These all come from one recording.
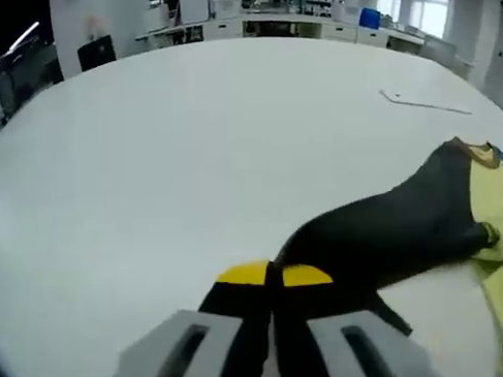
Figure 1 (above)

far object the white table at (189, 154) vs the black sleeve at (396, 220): The white table
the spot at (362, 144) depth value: 0.24 m
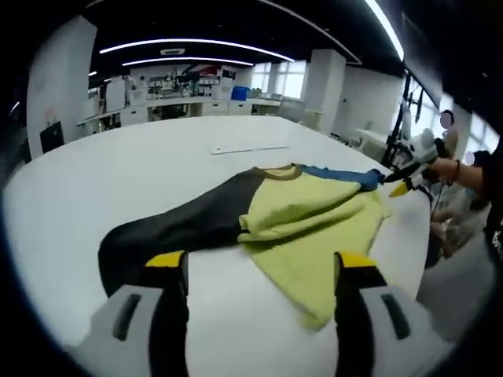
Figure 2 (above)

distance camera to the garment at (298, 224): 0.25 m
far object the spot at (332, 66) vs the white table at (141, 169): The spot at (332, 66)
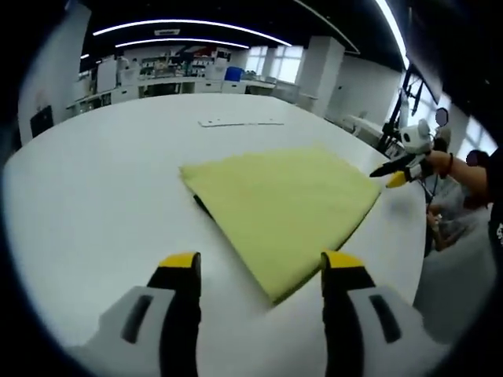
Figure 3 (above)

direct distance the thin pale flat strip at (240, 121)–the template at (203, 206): 0.37 m
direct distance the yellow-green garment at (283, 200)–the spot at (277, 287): 0.12 m
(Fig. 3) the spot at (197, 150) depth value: 0.31 m
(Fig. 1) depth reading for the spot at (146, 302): 0.13 m
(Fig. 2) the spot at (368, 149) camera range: 2.03 m
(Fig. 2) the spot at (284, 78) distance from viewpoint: 5.31 m
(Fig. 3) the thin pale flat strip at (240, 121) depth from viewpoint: 0.49 m
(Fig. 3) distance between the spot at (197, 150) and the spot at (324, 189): 0.25 m
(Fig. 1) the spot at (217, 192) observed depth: 0.20 m
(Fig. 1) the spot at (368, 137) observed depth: 0.25 m
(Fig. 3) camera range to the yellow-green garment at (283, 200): 0.23 m
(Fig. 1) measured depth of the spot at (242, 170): 0.22 m
